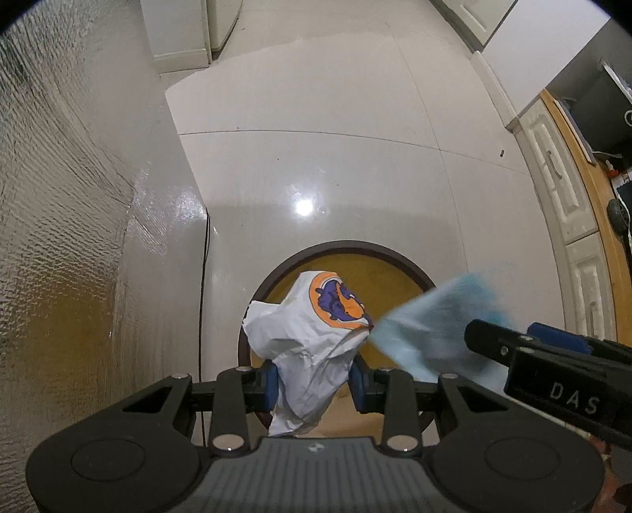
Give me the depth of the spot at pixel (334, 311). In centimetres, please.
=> About 12.8 cm from the camera.
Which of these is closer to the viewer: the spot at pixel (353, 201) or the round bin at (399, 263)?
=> The round bin at (399, 263) is closer.
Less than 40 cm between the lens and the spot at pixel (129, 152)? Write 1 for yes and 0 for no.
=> 1
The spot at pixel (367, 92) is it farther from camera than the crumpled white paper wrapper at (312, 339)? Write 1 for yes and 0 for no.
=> 1
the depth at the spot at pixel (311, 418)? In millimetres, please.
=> It's about 126 mm away.
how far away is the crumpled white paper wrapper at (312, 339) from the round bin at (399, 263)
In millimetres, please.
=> Close to 249 mm.
